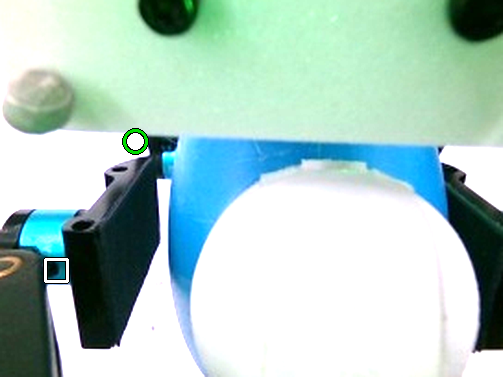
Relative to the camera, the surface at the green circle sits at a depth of 0.28 m.
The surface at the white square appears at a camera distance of 0.08 m.
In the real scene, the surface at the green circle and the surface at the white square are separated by 0.21 m, point to point.
